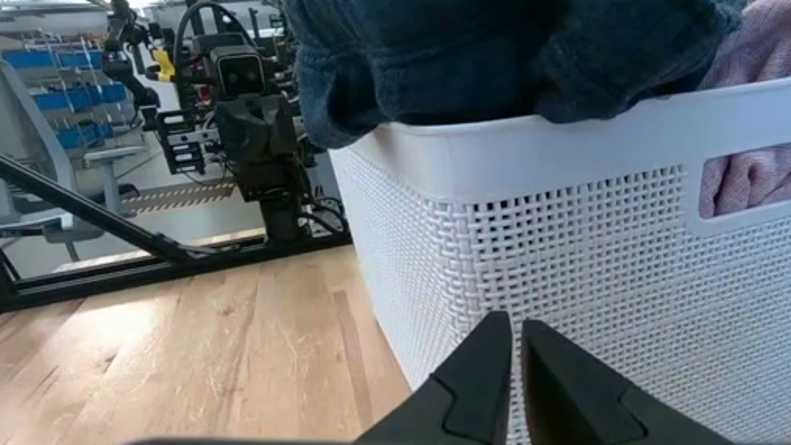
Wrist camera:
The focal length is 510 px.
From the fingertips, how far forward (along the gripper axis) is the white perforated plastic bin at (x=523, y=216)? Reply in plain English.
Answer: Ignoring sideways offset, the white perforated plastic bin at (x=523, y=216) is ahead of the fingertips along the gripper's axis by 2.8 inches.
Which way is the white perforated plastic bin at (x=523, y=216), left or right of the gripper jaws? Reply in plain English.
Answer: The lateral correction needed for the white perforated plastic bin at (x=523, y=216) is to the right.
